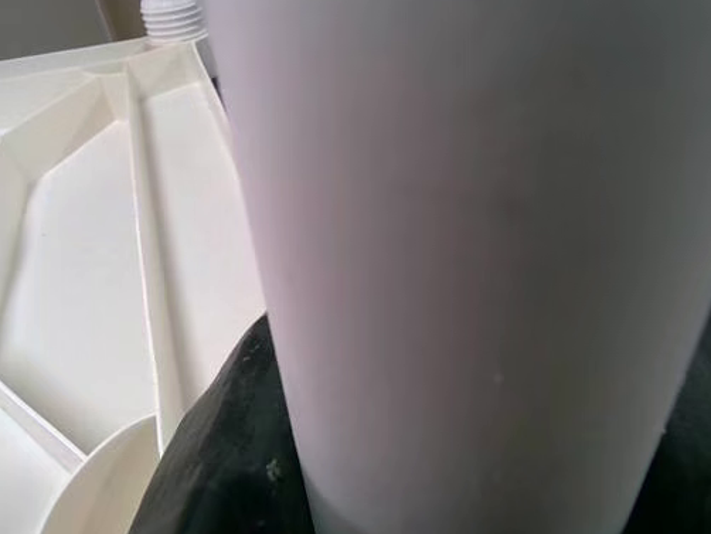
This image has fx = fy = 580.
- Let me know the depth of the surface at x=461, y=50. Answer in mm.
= 40
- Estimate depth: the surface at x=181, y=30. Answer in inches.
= 14.3
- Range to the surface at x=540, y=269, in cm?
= 4.7
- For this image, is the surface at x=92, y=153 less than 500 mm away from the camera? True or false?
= true
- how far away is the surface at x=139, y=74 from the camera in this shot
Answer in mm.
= 353
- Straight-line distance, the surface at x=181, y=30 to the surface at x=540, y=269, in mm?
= 372
